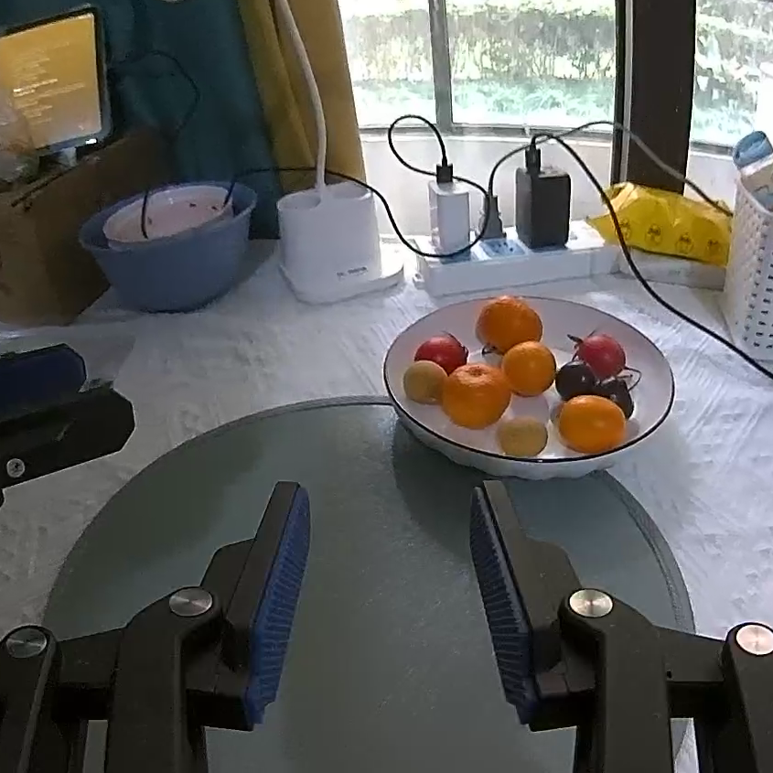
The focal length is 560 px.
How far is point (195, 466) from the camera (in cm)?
32.1
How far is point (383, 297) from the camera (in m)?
0.48
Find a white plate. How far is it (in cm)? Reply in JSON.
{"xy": [535, 467], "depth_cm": 26.3}
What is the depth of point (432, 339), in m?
0.36
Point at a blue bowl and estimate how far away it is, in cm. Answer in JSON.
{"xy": [179, 273], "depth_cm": 44.0}
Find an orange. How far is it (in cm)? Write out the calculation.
Location: (475, 391)
Opposite edges: (441, 396), (510, 396)
Size in the image = 510 − 441 = 69 px
Physical size ≈ 3.9 cm
Depth = focal length × physical size ÷ size in the image = 560 × 3.9 ÷ 69 = 31.7 cm
